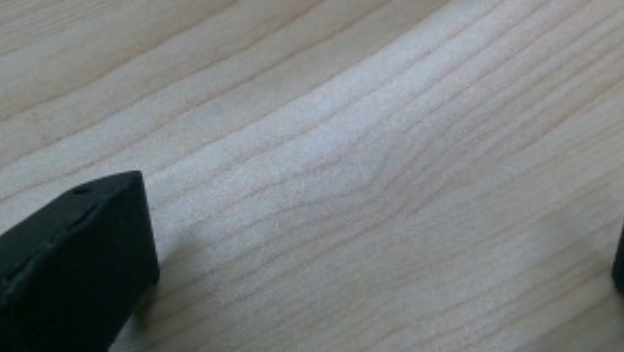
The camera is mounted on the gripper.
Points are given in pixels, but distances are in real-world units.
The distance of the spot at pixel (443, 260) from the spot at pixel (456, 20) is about 64 millimeters.
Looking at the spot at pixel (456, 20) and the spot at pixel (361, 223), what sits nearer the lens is the spot at pixel (361, 223).
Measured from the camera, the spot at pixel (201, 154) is 108 millimeters away.
